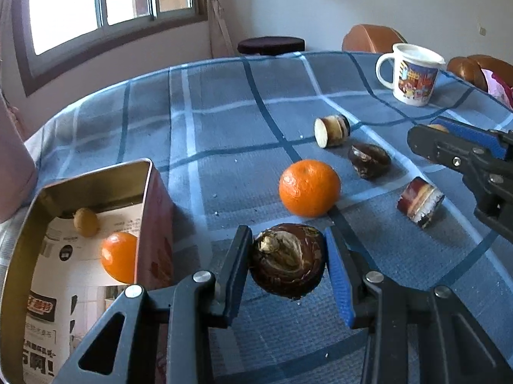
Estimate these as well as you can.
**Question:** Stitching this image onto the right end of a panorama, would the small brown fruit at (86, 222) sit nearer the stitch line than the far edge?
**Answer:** yes

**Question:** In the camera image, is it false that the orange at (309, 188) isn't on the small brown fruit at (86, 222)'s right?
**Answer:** yes

